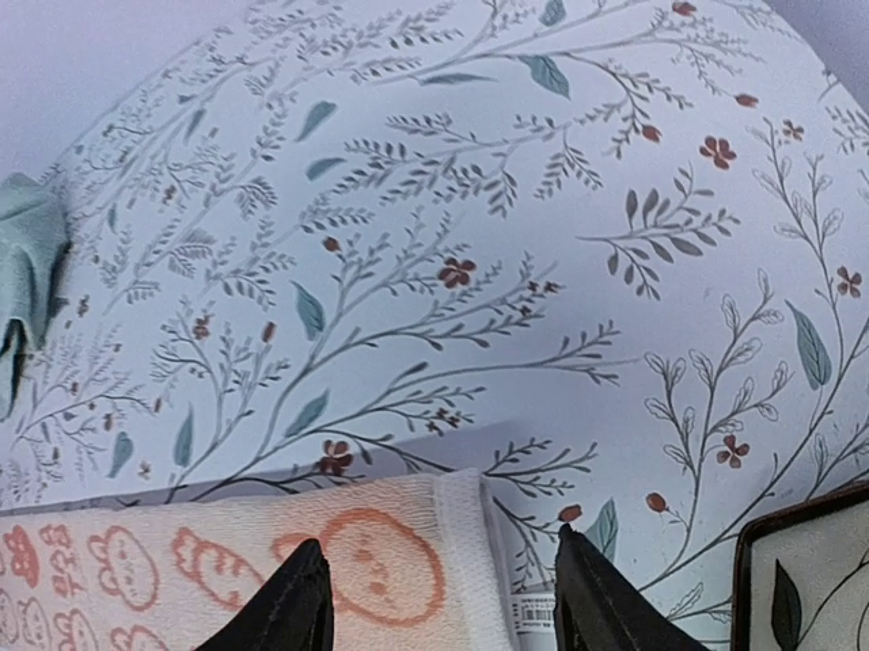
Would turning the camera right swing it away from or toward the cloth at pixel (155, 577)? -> away from
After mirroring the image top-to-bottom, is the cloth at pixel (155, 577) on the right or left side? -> left
